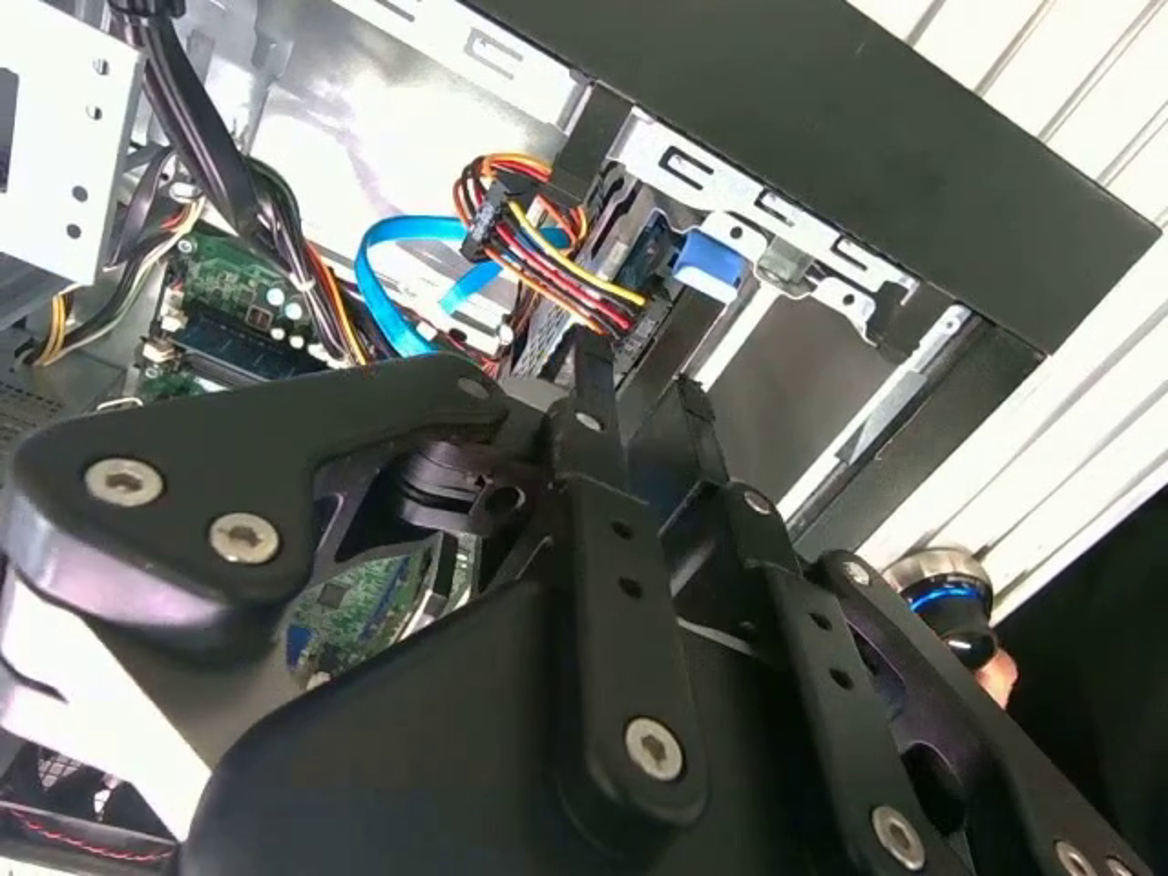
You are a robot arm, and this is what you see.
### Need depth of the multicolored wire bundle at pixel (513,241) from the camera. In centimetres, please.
18.2

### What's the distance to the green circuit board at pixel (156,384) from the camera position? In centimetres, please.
35.6

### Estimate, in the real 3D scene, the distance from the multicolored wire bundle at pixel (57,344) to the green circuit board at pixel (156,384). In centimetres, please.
4.5

